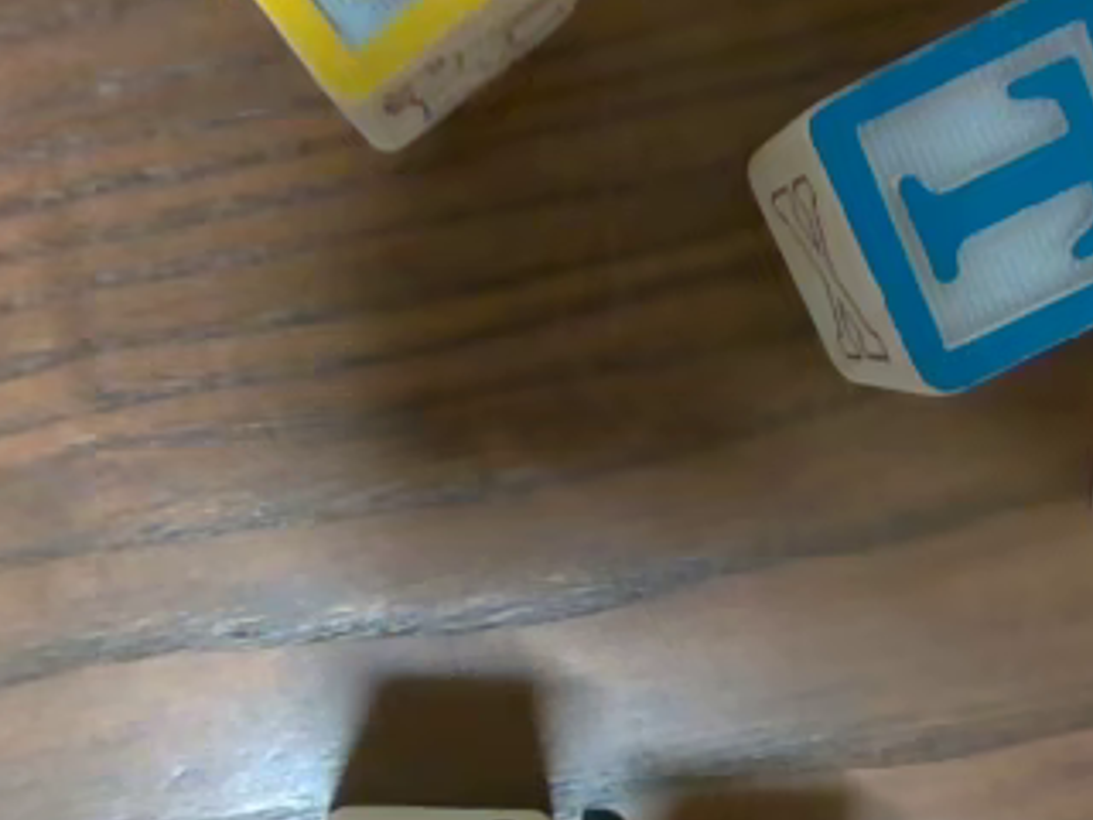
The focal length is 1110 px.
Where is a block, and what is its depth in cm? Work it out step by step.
Pixel: (978, 196)
Edge pixels: (913, 57), (1056, 344)
Apparent size = √((1056 - 913)² + (344 - 57)²) = 321 px
True size ≈ 3.0 cm
Depth = focal length × true size / apparent size = 1110 × 3.0 / 321 = 10.4 cm
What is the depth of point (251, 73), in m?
0.13
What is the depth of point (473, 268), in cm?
13.4
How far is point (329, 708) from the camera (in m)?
0.14
